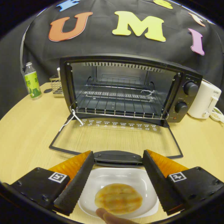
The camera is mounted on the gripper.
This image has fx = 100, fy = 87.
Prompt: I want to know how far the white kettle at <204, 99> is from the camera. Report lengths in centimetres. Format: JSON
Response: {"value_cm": 23.8}

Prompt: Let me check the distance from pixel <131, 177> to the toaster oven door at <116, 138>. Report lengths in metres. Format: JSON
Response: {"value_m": 0.110}

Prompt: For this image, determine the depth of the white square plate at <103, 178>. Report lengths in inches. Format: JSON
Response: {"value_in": 5.7}

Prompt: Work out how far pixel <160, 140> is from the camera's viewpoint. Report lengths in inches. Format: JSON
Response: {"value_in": 9.0}

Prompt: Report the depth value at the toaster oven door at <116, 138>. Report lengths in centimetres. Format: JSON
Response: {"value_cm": 23.4}

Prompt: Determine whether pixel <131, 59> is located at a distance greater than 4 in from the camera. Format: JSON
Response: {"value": true}

